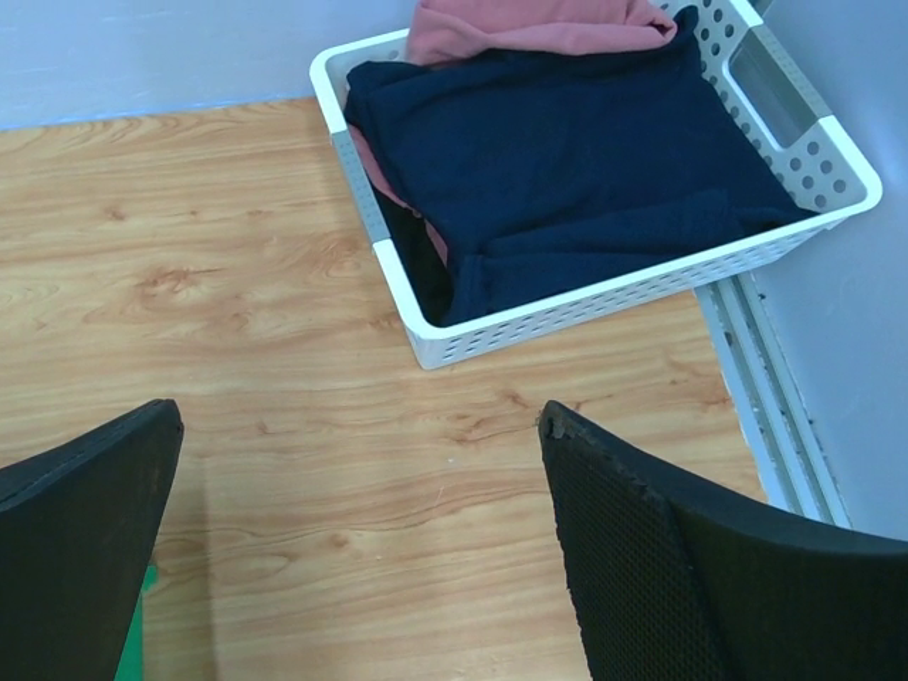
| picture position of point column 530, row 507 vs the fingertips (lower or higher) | lower |
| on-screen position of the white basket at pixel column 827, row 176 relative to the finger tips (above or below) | above |
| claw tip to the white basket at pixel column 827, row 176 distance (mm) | 381 |
